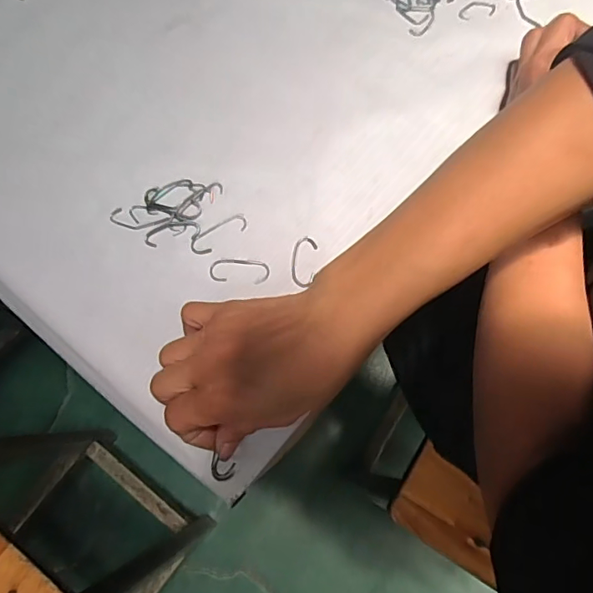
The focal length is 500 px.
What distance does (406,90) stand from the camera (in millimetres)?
385

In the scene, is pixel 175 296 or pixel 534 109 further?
pixel 175 296

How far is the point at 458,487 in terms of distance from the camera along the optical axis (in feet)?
1.510

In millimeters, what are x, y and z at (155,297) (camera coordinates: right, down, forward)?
(-95, 1, 337)

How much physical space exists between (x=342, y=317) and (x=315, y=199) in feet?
0.466

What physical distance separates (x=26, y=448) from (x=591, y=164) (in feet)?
2.394

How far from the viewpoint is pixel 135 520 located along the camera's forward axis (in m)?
0.933

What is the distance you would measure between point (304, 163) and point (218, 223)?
0.255ft

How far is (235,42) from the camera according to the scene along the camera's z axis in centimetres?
39.1

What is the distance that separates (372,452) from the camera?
1002mm

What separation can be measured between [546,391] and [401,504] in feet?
0.838

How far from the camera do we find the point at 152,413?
0.316 meters

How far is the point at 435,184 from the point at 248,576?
96.3 centimetres

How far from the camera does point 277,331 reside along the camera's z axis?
0.841 ft

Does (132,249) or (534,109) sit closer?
(534,109)

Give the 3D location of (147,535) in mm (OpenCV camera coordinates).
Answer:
(-276, 444, 918)

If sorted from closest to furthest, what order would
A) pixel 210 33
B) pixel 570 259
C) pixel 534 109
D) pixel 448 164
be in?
pixel 534 109 → pixel 448 164 → pixel 570 259 → pixel 210 33

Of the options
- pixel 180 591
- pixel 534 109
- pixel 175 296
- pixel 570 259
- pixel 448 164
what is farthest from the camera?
pixel 180 591

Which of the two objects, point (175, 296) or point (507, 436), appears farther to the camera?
point (175, 296)

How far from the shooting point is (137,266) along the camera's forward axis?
1.129 feet

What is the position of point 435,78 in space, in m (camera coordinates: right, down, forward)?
(0.109, -0.170, 0.389)

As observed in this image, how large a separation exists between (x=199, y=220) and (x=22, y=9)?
24.3 centimetres

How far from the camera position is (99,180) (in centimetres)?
36.7
